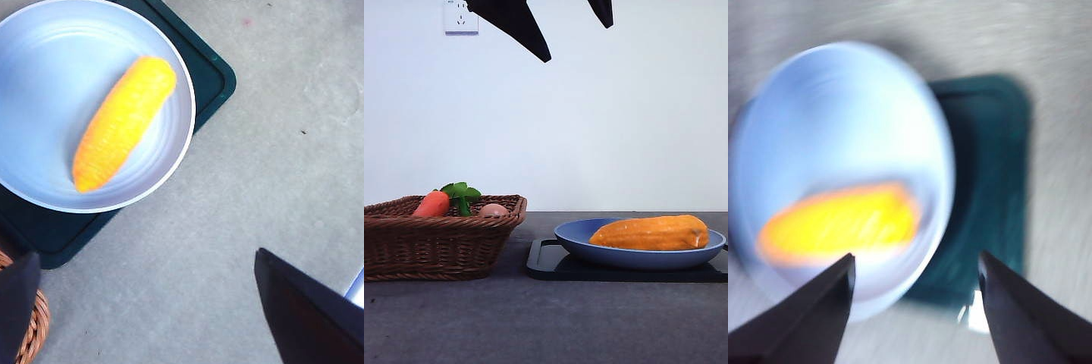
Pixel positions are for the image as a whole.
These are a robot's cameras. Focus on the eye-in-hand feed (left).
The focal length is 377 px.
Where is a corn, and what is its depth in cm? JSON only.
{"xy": [124, 121], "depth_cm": 31.6}
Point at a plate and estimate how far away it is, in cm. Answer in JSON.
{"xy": [33, 77], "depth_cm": 36.1}
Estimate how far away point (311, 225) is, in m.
0.374
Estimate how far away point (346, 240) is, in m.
0.376
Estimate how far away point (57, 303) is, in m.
0.322
